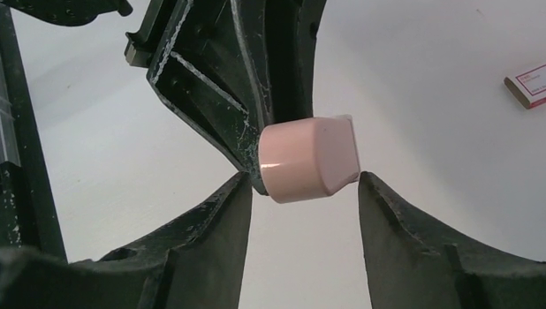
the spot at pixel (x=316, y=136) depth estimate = 93 millimetres.
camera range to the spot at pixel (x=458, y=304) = 51 millimetres.
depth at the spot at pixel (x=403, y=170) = 356 millimetres.
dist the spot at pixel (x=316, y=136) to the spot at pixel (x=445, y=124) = 320 millimetres.
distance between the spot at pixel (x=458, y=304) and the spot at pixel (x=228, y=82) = 144 millimetres.
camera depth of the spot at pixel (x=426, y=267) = 65 millimetres.
